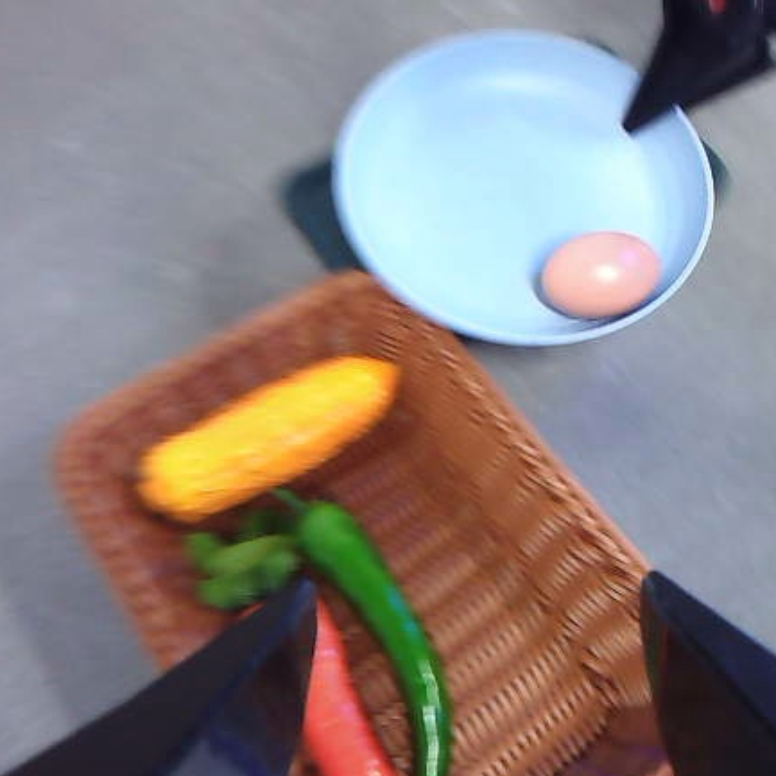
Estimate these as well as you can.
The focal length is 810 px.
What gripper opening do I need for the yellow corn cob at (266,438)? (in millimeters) 49 mm
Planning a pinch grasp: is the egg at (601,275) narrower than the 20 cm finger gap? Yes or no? yes
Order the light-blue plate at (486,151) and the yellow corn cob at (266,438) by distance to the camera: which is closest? the yellow corn cob
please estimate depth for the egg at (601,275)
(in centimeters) 46.2 cm
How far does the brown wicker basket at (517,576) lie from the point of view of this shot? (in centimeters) 42.3 cm
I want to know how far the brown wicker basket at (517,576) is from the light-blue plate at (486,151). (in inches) 11.0 in
